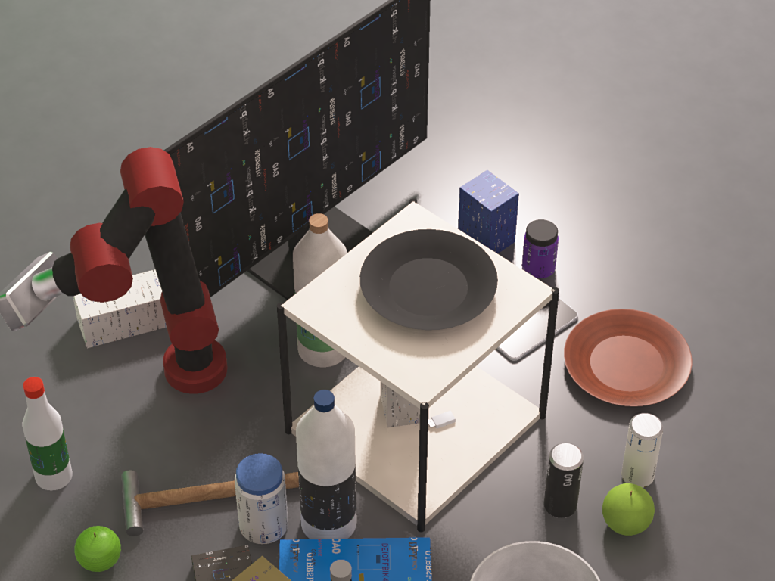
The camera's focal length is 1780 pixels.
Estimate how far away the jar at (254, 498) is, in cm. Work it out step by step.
Physical span ≈ 7.4 cm
Opposite edges: (237, 500), (285, 497)
Span in pixels = √((285 − 237)² + (500 − 497)²) = 48 px
Depth = focal length × physical span ÷ span in pixels = 1780 × 7.4 ÷ 48 = 274.4 cm
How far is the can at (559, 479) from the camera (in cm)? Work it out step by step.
Physical span ≈ 5.2 cm
Opposite edges: (546, 478), (580, 482)
Span in pixels = √((580 − 546)² + (482 − 478)²) = 34 px
Depth = focal length × physical span ÷ span in pixels = 1780 × 5.2 ÷ 34 = 272.2 cm
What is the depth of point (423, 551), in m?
2.753
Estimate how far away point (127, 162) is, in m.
2.693
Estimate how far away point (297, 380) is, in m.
3.018
